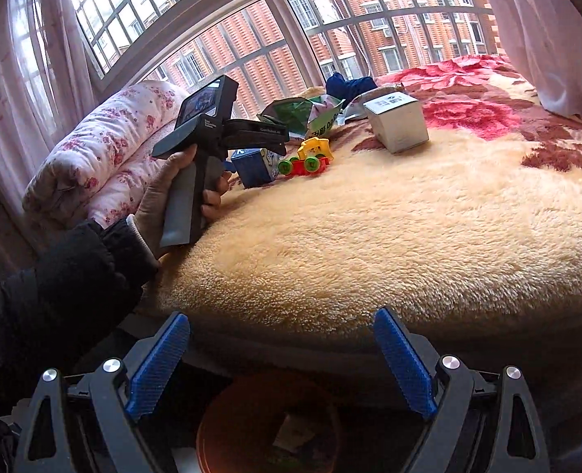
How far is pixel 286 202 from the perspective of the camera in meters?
0.235

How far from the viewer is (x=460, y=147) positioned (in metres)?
0.240

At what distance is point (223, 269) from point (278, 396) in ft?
1.103

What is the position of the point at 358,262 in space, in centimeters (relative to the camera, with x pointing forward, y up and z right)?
(15.4, -1.6, 4.2)

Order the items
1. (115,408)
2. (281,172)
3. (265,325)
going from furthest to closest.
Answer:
(281,172)
(265,325)
(115,408)

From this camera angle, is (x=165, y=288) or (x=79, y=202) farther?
(x=79, y=202)

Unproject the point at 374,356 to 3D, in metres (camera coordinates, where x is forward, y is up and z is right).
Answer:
(0.150, -0.080, 0.057)

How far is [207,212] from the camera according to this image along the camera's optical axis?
0.833 ft

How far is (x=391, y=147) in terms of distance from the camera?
11.41 inches

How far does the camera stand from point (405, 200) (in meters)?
0.179

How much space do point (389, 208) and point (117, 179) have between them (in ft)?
2.066

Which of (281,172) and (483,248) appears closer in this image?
(483,248)

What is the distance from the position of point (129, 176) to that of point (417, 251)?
66.5cm

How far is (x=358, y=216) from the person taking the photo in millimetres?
182

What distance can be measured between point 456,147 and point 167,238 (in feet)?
1.120

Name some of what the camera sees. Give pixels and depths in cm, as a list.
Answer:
- orange bin [267, 431]: 41.3 cm

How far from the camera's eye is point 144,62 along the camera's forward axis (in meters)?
0.634

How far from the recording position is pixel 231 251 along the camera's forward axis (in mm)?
206
